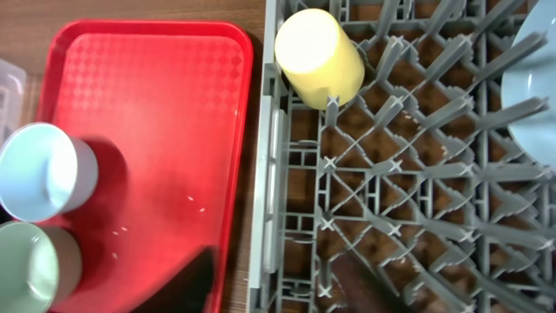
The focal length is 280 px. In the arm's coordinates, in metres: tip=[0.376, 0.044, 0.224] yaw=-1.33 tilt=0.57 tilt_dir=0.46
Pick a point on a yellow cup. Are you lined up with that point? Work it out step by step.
Yellow cup: at (315, 51)
Spot straight below the gripper: (304, 212)
Offset right in the picture ≈ 0.014 m
Offset up in the picture ≈ 0.139 m
Picture right, in the arm's axes = (cos(yaw), sin(yaw)) = (cos(-1.33), sin(-1.33)) = (0.238, -0.971)
Picture up, in the arm's axes = (-sin(yaw), cos(yaw)) = (0.971, 0.238)
Move = offset right × picture right + offset up × picture up = 0.014 × (0.238, -0.971) + 0.139 × (0.971, 0.238) = (0.138, 0.019) m
New position = tip + move = (0.376, 0.044) + (0.138, 0.019) = (0.514, 0.063) m
Distance to move = √(0.138² + 0.019²) = 0.139 m
Lined up (within 0.02 m)? 0.139 ≥ 0.02, so no
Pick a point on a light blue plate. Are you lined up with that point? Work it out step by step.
Light blue plate: at (530, 78)
Spot straight below the gripper: (304, 212)
Offset right in the picture ≈ 0.213 m
Offset up in the picture ≈ 0.128 m
Picture right, in the arm's axes = (cos(yaw), sin(yaw)) = (cos(-1.33), sin(-1.33)) = (0.238, -0.971)
Picture up, in the arm's axes = (-sin(yaw), cos(yaw)) = (0.971, 0.238)
Move = offset right × picture right + offset up × picture up = 0.213 × (0.238, -0.971) + 0.128 × (0.971, 0.238) = (0.175, -0.176) m
New position = tip + move = (0.376, 0.044) + (0.175, -0.176) = (0.551, -0.132) m
Distance to move = √(0.175² + (-0.176)²) = 0.248 m
Lined up (within 0.02 m)? 0.248 ≥ 0.02, so no
